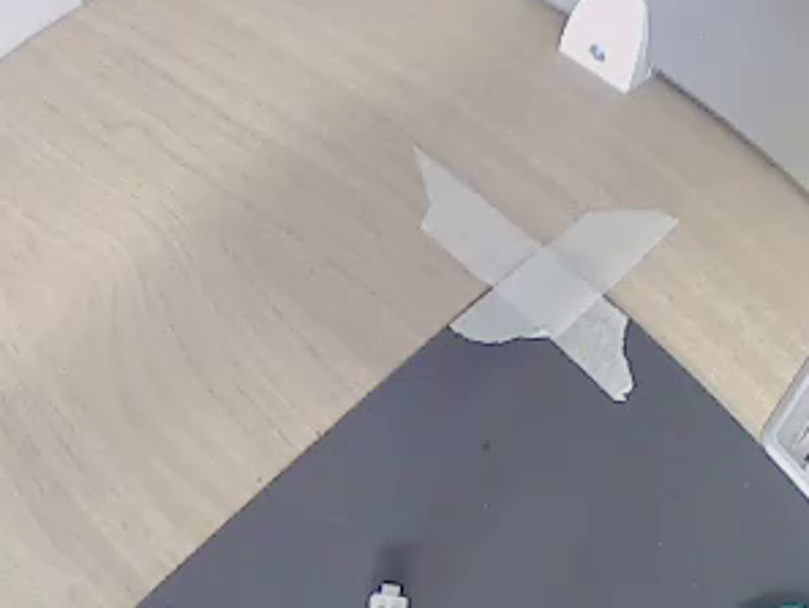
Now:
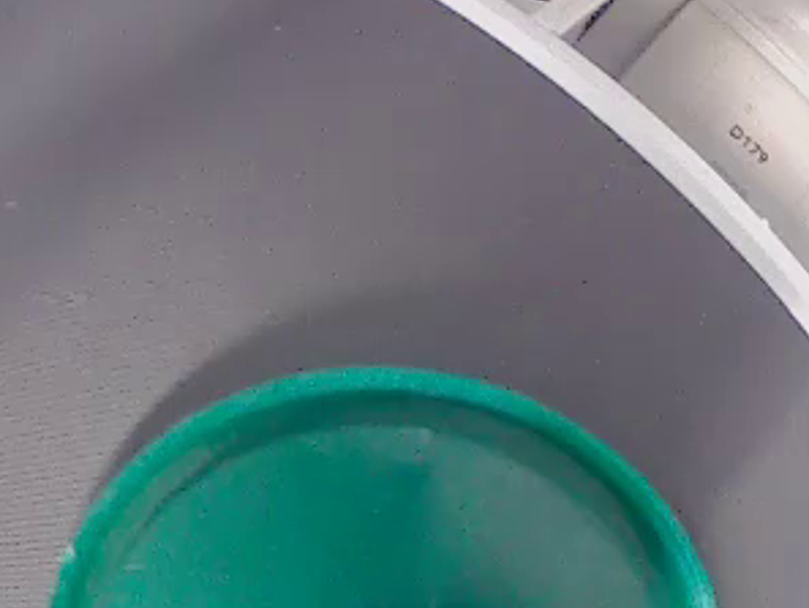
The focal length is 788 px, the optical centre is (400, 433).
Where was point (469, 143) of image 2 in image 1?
[801, 536]
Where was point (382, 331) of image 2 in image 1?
[782, 598]
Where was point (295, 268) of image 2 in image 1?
[761, 580]
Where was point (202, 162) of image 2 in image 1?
[734, 542]
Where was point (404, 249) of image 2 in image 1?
[787, 573]
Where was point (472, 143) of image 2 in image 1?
[802, 536]
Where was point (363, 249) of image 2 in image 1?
[777, 573]
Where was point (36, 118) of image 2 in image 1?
[668, 511]
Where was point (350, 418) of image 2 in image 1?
out of view
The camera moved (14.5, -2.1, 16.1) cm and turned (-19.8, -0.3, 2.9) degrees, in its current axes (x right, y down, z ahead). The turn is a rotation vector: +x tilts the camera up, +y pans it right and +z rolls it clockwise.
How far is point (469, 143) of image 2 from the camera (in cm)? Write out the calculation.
In image 1: (801, 536)
Lens distortion: too large to triangulate
Depth by eye: about 8.8 cm
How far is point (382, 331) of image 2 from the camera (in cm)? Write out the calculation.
In image 1: (782, 598)
Lens distortion: too large to triangulate
Depth by eye: about 8.8 cm
